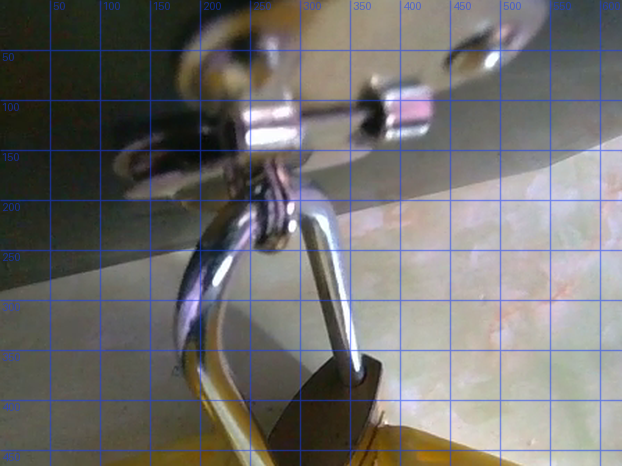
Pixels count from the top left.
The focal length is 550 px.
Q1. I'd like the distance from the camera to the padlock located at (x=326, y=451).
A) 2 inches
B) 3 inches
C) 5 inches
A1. B

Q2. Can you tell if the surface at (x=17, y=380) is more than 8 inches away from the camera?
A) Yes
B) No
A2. B

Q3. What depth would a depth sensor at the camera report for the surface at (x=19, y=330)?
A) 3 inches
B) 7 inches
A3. A

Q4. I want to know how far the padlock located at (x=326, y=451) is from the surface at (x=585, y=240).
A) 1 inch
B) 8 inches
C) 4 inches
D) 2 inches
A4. C

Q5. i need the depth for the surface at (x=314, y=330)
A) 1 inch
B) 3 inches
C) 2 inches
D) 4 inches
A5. D

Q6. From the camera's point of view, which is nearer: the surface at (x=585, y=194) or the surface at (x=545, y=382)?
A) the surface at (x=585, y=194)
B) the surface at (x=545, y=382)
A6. B

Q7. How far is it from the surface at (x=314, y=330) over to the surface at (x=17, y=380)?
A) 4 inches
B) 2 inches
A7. B

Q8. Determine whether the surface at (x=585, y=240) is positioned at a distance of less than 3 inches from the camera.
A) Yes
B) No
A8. B

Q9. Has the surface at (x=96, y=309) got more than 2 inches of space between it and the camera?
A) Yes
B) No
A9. A

